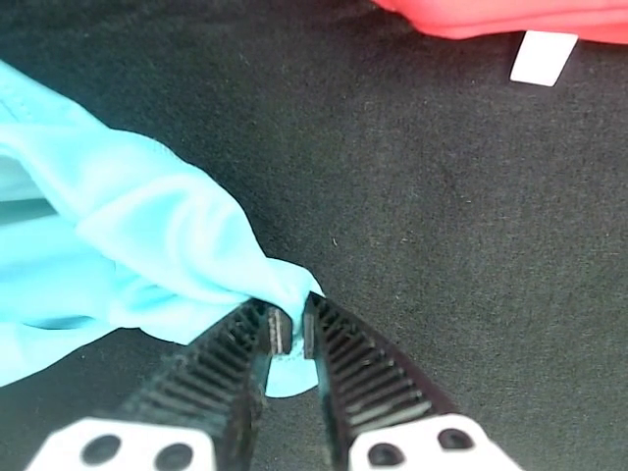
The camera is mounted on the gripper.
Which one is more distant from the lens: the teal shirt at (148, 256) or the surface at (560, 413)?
the surface at (560, 413)
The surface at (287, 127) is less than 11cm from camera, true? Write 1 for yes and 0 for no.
0
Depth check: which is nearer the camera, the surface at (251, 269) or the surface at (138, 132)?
the surface at (251, 269)
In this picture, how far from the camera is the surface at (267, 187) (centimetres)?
16.9cm
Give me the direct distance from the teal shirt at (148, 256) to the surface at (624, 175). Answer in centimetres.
16.6cm
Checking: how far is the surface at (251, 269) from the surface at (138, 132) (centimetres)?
7.4cm
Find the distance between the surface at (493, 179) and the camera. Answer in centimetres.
16.4cm
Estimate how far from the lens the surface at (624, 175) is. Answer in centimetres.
16.1cm
